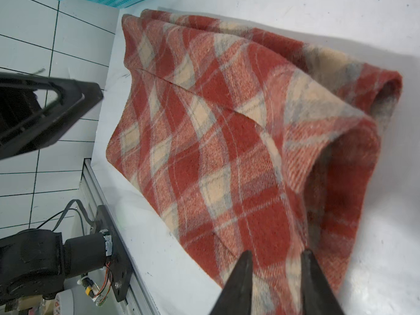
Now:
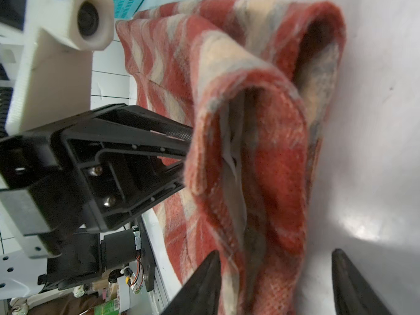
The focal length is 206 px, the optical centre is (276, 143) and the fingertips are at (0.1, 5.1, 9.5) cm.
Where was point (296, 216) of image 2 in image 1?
[358, 211]
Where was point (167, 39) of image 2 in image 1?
[213, 53]
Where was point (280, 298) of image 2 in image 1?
[340, 270]
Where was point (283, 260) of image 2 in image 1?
[340, 243]
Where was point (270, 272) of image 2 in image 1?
[327, 253]
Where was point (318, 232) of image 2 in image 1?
[364, 225]
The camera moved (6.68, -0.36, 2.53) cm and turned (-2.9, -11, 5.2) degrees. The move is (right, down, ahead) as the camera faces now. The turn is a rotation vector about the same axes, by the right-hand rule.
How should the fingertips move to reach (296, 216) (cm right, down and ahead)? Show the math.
In image 1: (358, 211)
Lens distortion: small
With the camera's turn undone = (358, 211) rotated by (2.9, 11, -5.2) degrees = (413, 196)
Disparity in x = 413 - 296 = 117 px
Pixels from centre = 413 - 276 = 137 px
Depth = (focal length * move right - pixels from centre * move ahead) / disparity = (206 * 6.68 - 137 * 2.53) / 117 = (1376.08 - 346.61) / 117 = 1029.47 / 117 = 8.8 cm
Right of the camera ≈ 0.8 cm
Down from the camera ≈ 2.9 cm
Offset = (right, down, depth) - fingertips = (0.8, 2.9, 8.8) - (0.1, 5.1, 9.5) = (0.7, -2.2, -0.7) cm
Would closing now pinch that exact spot? no
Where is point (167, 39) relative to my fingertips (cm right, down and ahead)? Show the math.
In image 1: (213, 53)
Lens distortion: small
With the camera's turn undone = (213, 53) rotated by (2.9, 11, -5.2) degrees = (245, 49)
Disparity in x = 245 - 167 = 78 px
Pixels from centre = 245 - 276 = -31 px
Depth = (focal length * move right - pixels from centre * move ahead) / disparity = (206 * 6.68 - (-31) * 2.53) / 78 = (1376.08 - (-78.43)) / 78 = 1454.51 / 78 = 18.6 cm
Right of the camera ≈ -9.8 cm
Down from the camera ≈ -8.8 cm
Offset = (right, down, depth) - fingertips = (-9.8, -8.8, 18.6) - (0.1, 5.1, 9.5) = (-9.9, -13.9, 9.1) cm
Would closing now pinch that exact spot? no
